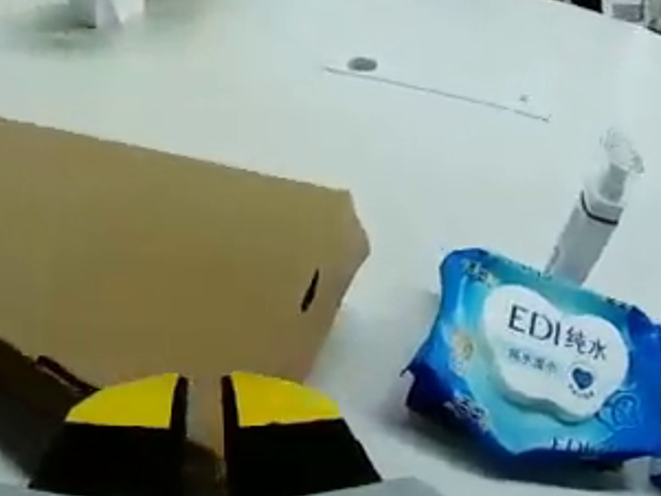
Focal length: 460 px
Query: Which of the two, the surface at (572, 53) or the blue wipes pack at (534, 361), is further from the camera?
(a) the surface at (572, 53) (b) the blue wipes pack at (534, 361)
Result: a
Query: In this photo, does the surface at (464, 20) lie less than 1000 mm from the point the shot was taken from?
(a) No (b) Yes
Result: b
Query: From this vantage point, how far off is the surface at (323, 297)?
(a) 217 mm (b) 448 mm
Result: a
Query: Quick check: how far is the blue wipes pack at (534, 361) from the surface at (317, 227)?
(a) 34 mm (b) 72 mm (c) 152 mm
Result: c
